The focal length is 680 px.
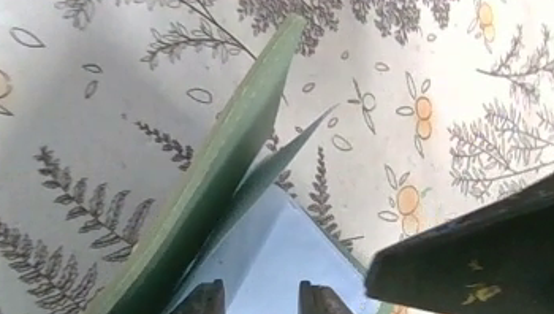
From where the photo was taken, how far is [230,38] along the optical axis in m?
0.209

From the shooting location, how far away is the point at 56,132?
172 millimetres

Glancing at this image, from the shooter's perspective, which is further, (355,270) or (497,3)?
(497,3)

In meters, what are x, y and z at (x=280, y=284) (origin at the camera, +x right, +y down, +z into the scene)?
(0.001, 0.040, 0.212)

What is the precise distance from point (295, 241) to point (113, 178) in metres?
0.065

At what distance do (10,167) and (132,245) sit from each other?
0.125ft

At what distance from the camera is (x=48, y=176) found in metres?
0.170

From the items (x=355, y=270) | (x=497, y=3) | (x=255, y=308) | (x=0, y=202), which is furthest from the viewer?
(x=497, y=3)

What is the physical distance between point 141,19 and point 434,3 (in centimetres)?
13.4

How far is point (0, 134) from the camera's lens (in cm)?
16.3

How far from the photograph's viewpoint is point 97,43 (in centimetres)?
18.0

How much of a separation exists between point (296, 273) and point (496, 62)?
0.483ft

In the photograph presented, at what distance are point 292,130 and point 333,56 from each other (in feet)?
0.107

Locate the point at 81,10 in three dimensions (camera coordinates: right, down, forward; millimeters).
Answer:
(-50, -37, 178)

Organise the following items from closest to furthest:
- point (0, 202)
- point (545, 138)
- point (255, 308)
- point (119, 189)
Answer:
point (0, 202)
point (119, 189)
point (255, 308)
point (545, 138)

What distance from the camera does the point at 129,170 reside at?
0.605ft

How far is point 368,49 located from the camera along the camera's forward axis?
0.816ft

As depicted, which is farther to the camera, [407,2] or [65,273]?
[407,2]

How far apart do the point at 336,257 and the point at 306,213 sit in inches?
0.71

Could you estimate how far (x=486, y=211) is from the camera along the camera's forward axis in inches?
6.61

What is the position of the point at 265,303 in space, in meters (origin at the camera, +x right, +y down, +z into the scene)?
(-0.004, 0.045, 0.207)

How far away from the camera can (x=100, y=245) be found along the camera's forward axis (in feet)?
0.582
